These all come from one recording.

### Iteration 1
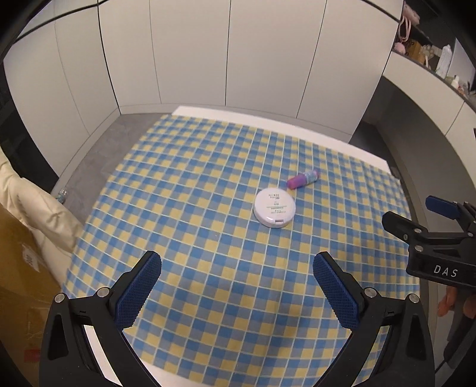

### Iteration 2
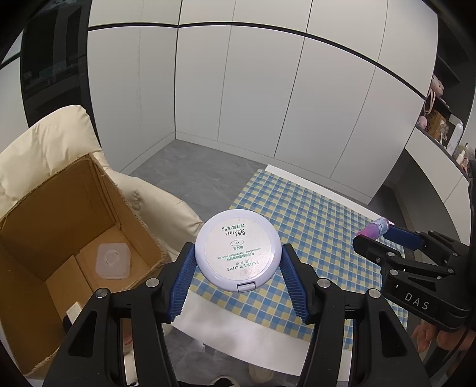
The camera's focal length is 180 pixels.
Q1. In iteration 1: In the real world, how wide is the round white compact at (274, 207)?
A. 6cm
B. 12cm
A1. A

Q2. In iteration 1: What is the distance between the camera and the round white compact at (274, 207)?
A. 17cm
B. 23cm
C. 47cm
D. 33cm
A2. B

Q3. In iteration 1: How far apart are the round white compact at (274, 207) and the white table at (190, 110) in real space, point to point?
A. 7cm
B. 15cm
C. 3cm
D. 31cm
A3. D

